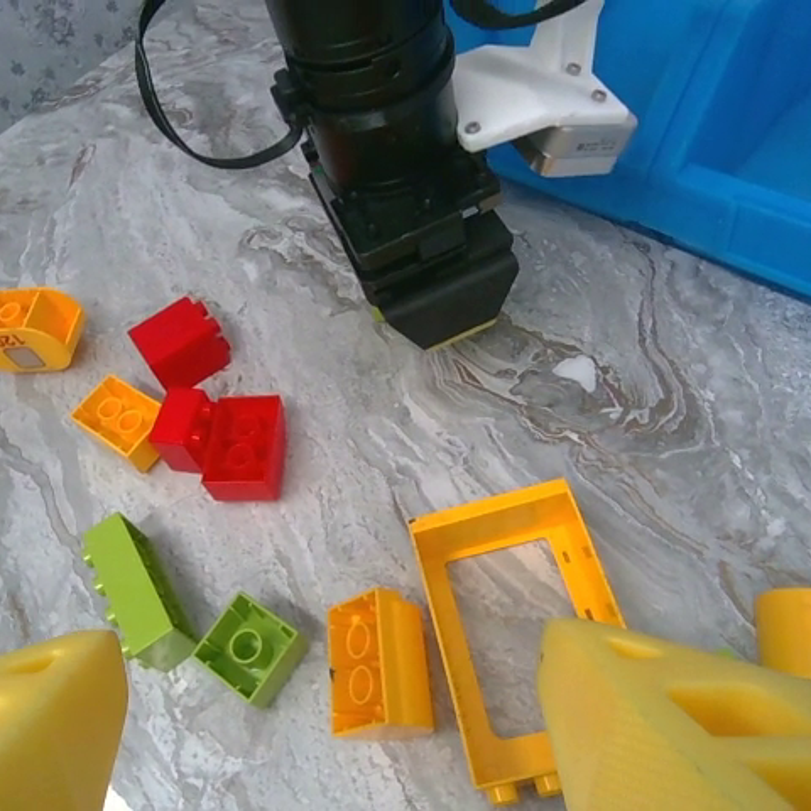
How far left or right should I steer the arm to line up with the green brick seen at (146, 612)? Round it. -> Centering the tool tip on the green brick seen at (146, 612) calls for a sideways translation of 3 in to the left.
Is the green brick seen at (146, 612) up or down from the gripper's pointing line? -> To aim directly at the green brick seen at (146, 612), the end effector must shift, in its own frame, down.
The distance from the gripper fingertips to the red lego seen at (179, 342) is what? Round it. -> Distance from the claw tips to the red lego seen at (179, 342) is estimated at 11 in.
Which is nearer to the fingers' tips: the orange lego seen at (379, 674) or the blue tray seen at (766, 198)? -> In the comparison of the orange lego seen at (379, 674) and the blue tray, the gripper's nearest is the orange lego.
